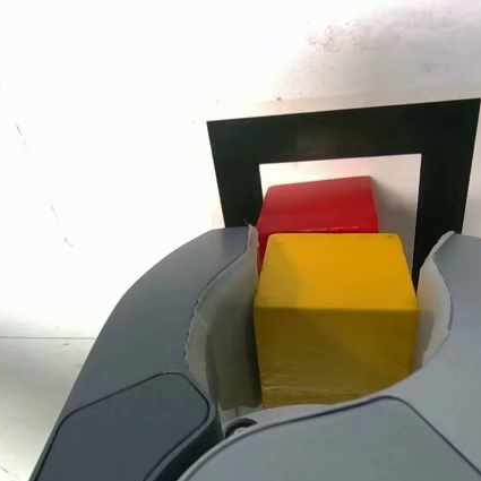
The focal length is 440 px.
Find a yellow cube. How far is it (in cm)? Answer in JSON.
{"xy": [335, 305], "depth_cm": 10.5}
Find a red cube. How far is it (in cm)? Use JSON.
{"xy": [335, 206], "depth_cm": 15.1}
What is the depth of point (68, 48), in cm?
15.9
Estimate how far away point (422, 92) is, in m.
0.15
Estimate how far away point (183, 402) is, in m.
0.07
